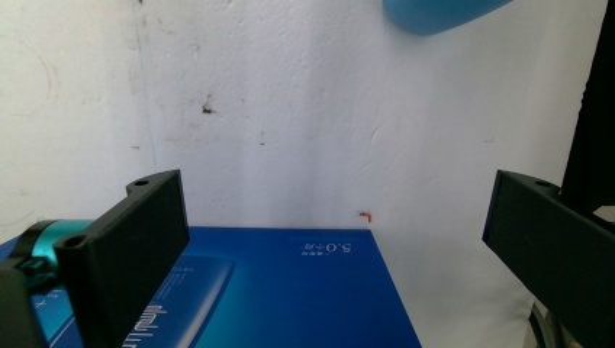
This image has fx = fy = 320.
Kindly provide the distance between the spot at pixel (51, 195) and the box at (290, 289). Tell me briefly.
It's about 19.3 cm.
